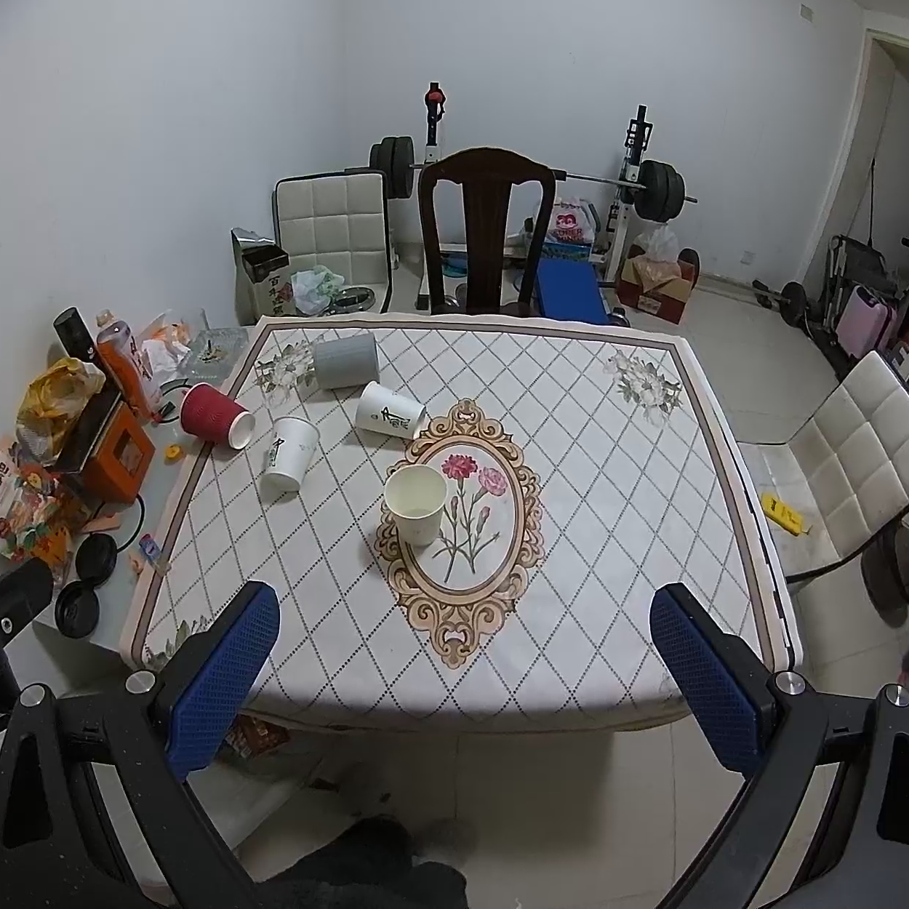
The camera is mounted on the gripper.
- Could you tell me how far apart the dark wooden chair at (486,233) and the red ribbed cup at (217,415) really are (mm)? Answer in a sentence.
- From the dark wooden chair at (486,233) to the red ribbed cup at (217,415) it is 1025 mm.
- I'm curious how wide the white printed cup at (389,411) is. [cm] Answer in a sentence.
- To fit around the white printed cup at (389,411), the fingers should spread 6.3 cm.
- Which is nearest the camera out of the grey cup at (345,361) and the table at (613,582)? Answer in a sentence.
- Of the grey cup at (345,361) and the table at (613,582), the lower depth value goes to the table.
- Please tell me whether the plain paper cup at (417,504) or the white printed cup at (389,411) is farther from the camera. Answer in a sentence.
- Of the plain paper cup at (417,504) and the white printed cup at (389,411), the one with the larger depth is the white printed cup.
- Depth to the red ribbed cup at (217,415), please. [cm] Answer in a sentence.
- The z-distance from the camera to the red ribbed cup at (217,415) is 59.7 cm.
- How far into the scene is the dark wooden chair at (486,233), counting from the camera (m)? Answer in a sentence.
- The dark wooden chair at (486,233) lies at roughly 1.273 m from the camera.
